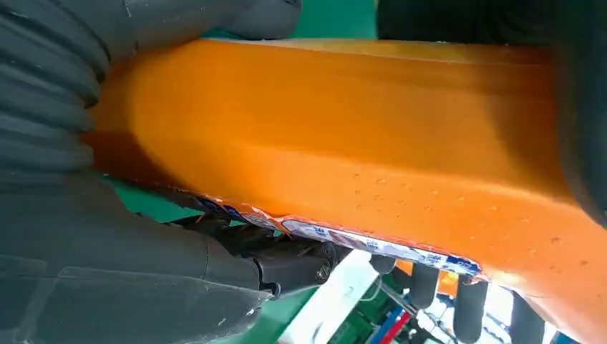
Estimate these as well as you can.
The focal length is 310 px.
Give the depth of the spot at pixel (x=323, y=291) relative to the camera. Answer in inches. around 32.2 inches
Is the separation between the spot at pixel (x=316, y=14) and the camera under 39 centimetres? yes
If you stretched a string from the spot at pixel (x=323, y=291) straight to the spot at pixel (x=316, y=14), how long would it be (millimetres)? around 696 millimetres
